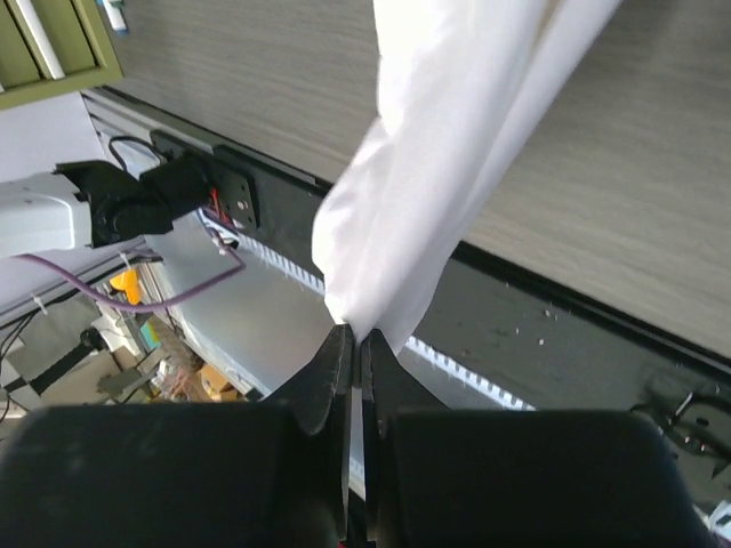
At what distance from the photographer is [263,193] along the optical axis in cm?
46.7

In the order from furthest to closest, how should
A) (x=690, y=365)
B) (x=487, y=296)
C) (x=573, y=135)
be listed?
(x=487, y=296) > (x=690, y=365) > (x=573, y=135)

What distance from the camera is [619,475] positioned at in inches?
1.23

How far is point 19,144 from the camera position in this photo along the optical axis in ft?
2.103

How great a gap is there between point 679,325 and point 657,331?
15 mm

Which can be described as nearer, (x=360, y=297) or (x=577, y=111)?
(x=360, y=297)

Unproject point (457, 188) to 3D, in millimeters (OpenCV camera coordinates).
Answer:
(29, -28, 145)

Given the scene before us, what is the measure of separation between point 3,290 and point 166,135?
1.298 feet

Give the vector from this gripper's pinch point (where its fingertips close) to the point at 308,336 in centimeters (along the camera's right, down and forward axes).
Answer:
(-7.1, 6.2, 42.0)

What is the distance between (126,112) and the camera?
0.594 m

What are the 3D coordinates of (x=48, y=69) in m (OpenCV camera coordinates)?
(-0.351, -0.226, 0.488)

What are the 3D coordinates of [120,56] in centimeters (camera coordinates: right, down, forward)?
(-29.1, -25.6, 52.2)

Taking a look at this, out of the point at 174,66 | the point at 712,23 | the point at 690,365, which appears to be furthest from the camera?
the point at 174,66

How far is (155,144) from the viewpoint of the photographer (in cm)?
56.2

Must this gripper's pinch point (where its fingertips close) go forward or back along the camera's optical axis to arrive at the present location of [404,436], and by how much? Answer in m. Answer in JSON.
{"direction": "back", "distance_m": 0.115}

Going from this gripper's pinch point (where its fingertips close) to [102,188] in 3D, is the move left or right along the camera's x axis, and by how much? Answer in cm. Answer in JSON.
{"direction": "left", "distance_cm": 24.9}

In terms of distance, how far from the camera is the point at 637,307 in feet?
0.851

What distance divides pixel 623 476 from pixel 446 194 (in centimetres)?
12.2

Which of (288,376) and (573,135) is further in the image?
(288,376)

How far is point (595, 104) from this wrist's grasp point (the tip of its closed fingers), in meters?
0.168

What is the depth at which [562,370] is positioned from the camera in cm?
32.0

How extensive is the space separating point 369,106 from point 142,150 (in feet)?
1.434

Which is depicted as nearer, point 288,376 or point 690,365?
point 690,365

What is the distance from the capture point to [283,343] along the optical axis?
63.7cm

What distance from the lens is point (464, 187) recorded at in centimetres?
14.6

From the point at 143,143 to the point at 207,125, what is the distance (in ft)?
0.588

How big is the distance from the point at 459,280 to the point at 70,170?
38.0 centimetres
